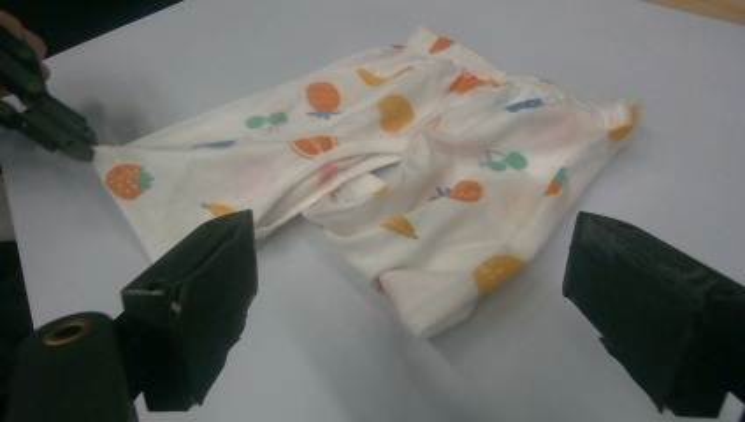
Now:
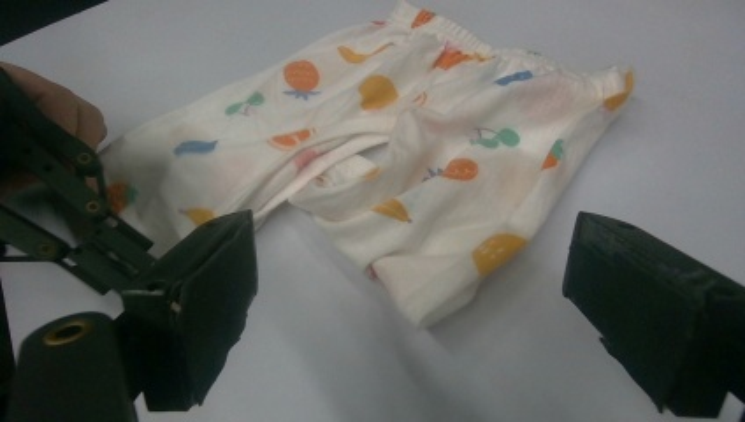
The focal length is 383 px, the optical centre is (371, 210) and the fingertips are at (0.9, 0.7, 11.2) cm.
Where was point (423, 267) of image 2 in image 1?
[427, 282]
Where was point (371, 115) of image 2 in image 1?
[388, 135]
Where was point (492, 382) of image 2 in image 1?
[491, 389]
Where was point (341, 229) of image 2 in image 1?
[351, 243]
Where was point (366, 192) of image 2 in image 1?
[376, 209]
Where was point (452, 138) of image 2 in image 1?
[462, 159]
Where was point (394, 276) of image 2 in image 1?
[399, 290]
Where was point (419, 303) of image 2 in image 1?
[421, 316]
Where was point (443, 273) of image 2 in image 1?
[445, 289]
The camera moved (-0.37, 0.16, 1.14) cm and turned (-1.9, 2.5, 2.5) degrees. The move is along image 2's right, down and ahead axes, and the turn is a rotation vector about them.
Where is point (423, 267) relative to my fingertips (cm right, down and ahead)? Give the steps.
Same point in image 1: (427, 282)
Lens distortion: small, but the parallax is too slight for a reliable depth
Estimated depth ≈ 17.2 cm
Right of the camera = (x − centre x) × depth / focal length = (423 − 371) × 17.2 / 383 = 2.3 cm
Down from the camera = (y − centre y) × depth / focal length = (267 − 210) × 17.2 / 383 = 2.6 cm
From the fingertips = (right, down, depth) − fingertips = (2.3, 2.6, 17.2) − (0.9, 0.7, 11.2) = (1.4, 1.9, 6.0) cm
Between the fingers? no
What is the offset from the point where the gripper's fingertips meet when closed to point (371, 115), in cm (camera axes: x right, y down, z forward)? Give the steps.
Same point in image 1: (388, 135)
Lens distortion: small
Corrected for the turn = (388, 135) rotated by (1.9, -2.5, -2.5) degrees = (368, 121)
Disparity in y = 121 − 115 = 6 px, too small to triangulate
Estimated depth ≈ 23.7 cm
Right of the camera = (x − centre x) × depth / focal length = (371 − 371) × 23.7 / 383 = 0.0 cm
Down from the camera = (y − centre y) × depth / focal length = (115 − 210) × 23.7 / 383 = -5.9 cm
From the fingertips = (right, down, depth) − fingertips = (0.0, -5.9, 23.7) − (0.9, 0.7, 11.2) = (-0.9, -6.6, 12.5) cm
Between the fingers? no
